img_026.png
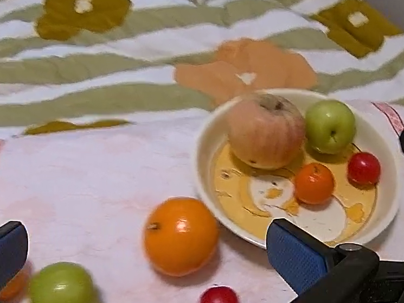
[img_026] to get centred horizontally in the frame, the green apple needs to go right.
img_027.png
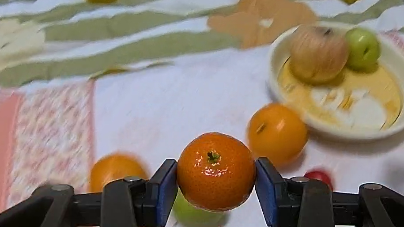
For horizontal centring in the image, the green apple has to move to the left.
